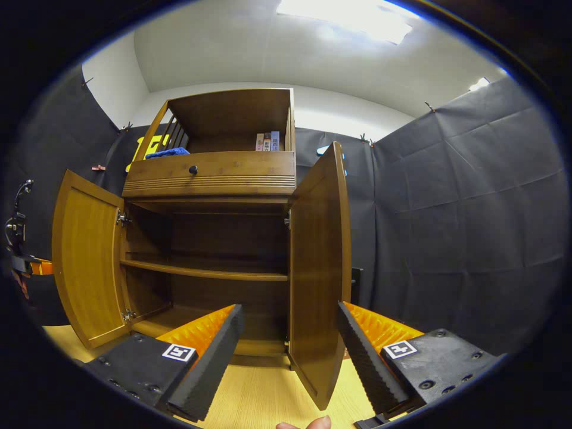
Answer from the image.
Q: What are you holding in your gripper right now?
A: You aren't holding anything; your gripper is open and empty.
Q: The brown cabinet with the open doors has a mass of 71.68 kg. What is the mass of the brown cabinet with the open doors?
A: 71.68 kg
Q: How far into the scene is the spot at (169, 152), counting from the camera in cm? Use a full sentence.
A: The estimated depth of the spot at (169, 152) from the camera is 55.6cm.
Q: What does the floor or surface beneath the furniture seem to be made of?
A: It seems to be made of light-coloured wood or a wood-look material.
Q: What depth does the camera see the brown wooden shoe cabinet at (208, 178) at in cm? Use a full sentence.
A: Seen from the camera, the brown wooden shoe cabinet at (208, 178) lies at a depth of 50.6cm.
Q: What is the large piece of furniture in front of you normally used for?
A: Storing things
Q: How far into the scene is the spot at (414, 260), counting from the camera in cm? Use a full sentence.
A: The estimated depth of the spot at (414, 260) from the camera is 83.5cm.
